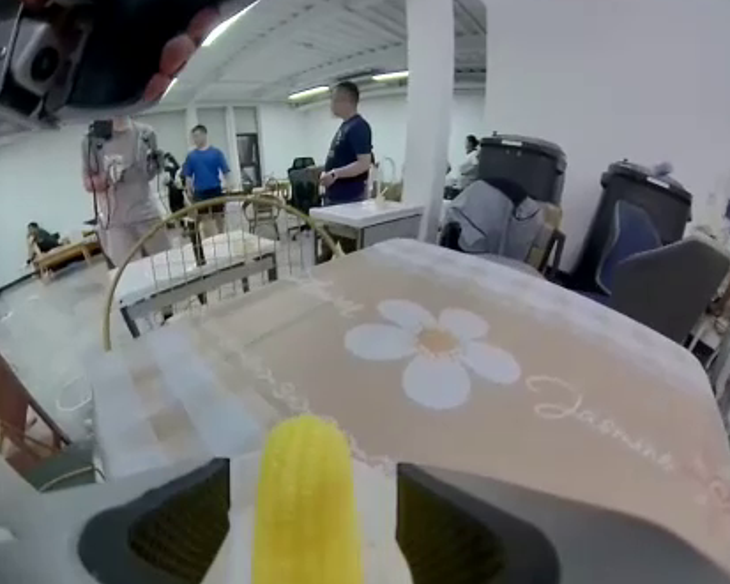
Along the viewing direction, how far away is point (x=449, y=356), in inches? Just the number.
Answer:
10.4
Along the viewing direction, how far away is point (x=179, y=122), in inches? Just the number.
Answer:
173.1
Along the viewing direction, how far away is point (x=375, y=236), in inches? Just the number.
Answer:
66.6
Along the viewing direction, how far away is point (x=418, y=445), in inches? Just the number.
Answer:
6.7
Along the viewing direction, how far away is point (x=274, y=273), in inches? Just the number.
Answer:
46.9
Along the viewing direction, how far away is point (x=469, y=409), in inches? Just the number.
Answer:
8.0
